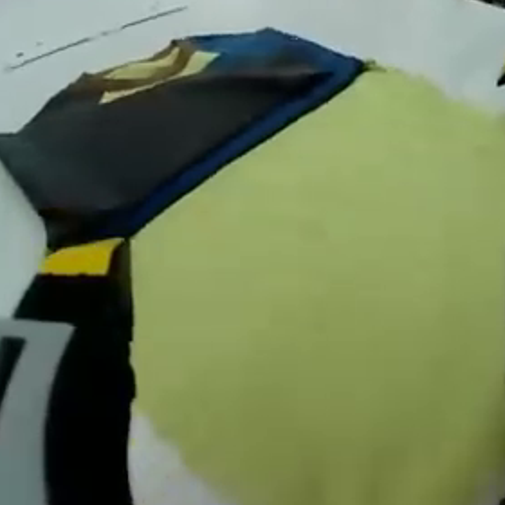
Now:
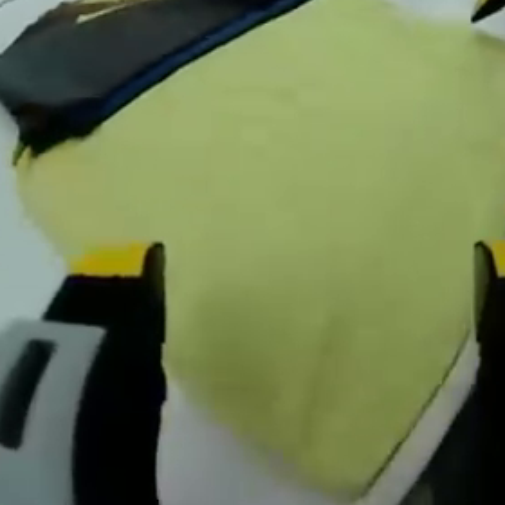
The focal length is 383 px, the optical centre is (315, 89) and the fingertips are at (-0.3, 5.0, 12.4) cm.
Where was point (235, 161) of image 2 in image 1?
[277, 289]
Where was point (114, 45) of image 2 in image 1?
[142, 139]
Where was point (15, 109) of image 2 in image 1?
[41, 209]
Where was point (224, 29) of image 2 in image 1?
[261, 124]
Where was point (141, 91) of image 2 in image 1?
[173, 200]
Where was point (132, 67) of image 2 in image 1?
[162, 170]
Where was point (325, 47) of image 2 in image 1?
[368, 147]
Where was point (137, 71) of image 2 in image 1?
[168, 175]
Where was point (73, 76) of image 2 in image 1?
[99, 175]
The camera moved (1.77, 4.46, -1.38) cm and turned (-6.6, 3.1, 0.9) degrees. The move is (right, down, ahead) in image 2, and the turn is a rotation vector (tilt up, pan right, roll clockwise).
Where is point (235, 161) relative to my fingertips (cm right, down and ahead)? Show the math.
Same point in image 1: (277, 289)
Lens distortion: too large to triangulate
Depth by eye ≈ 20.5 cm
Right of the camera = (x − centre x) × depth / focal length = (235 − 315) × 20.5 / 383 = -4.3 cm
Down from the camera = (y − centre y) × depth / focal length = (161 − 89) × 20.5 / 383 = 3.9 cm
Offset = (right, down, depth) − fingertips = (-4.3, 3.9, 20.5) − (-0.3, 5.0, 12.4) = (-4.0, -1.1, 8.1) cm
Would the fingertips close on that exact spot? no
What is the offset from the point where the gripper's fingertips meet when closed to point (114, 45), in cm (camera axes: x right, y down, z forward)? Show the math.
Same point in image 1: (142, 139)
Lens distortion: too large to triangulate
Depth by eye ≈ 27.9 cm
Right of the camera ≈ -16.3 cm
Down from the camera ≈ -3.6 cm
Offset = (right, down, depth) − fingertips = (-16.3, -3.6, 27.9) − (-0.3, 5.0, 12.4) = (-16.0, -8.6, 15.5) cm
Would the fingertips close on that exact spot? no
